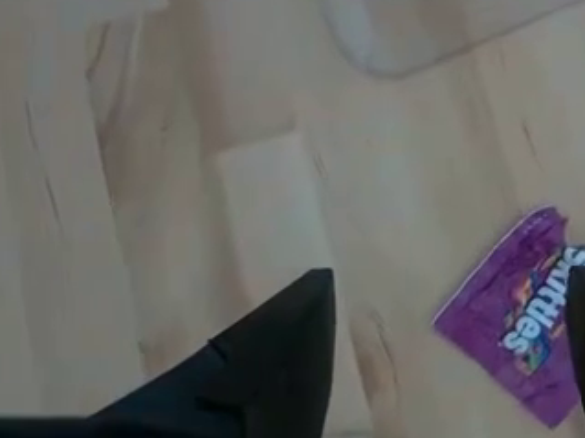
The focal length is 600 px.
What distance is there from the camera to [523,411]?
258 millimetres

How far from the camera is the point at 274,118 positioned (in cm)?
28.9

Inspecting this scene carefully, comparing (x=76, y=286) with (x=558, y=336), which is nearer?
(x=558, y=336)

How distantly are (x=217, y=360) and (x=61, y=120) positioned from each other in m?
0.256

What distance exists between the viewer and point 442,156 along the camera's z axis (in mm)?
278

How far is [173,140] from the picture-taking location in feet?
0.961

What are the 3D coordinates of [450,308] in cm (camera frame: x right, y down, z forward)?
(7.2, 4.1, 26.7)

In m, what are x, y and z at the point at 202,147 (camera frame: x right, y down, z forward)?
(-0.041, -0.034, 0.291)

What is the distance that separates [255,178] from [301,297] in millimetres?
197

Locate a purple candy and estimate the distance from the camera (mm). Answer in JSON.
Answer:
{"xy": [540, 312], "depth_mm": 259}

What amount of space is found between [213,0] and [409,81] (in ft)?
0.347

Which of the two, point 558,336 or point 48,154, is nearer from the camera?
point 558,336

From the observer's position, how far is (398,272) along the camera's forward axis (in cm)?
27.3

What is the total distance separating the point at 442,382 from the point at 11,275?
0.655 feet

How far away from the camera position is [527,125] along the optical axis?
0.906 ft

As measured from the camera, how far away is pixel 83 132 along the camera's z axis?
29.7 cm

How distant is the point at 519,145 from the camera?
27.5cm

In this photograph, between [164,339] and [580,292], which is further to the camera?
[164,339]
